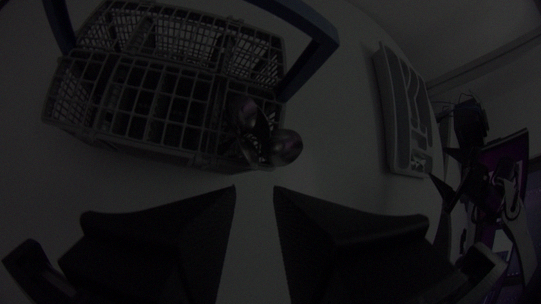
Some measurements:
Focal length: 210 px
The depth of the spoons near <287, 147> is 6.1 inches.
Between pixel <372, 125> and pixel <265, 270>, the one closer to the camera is pixel <265, 270>.
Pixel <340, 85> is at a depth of 16.0 inches.
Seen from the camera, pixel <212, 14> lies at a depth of 6.6 inches.
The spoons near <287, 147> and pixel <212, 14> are 6.1 inches apart.
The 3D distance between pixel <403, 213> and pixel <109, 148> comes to 24.5 inches.
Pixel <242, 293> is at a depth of 9.8 inches.
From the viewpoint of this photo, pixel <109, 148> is 7.4 inches away.
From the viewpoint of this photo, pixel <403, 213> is 17.5 inches away.
